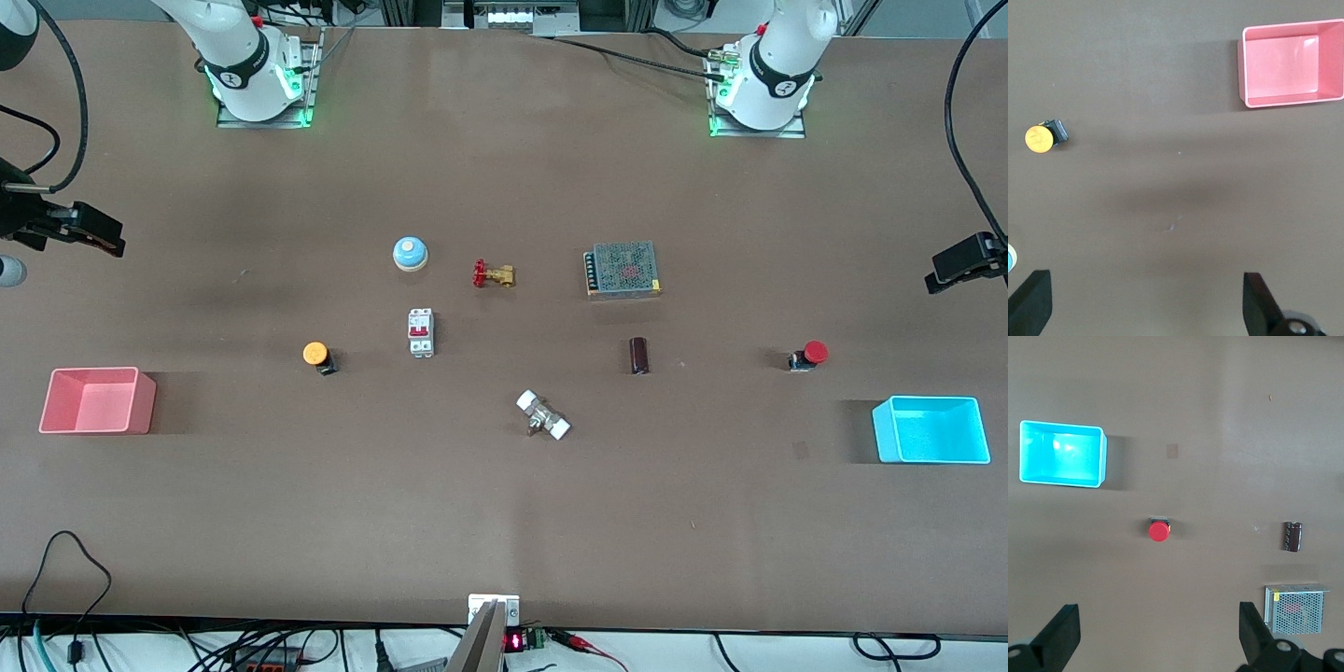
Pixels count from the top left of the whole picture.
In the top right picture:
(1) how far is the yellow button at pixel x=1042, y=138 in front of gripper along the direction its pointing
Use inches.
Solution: About 12.0 in
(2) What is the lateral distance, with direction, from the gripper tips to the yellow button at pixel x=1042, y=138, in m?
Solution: Left 0.169 m
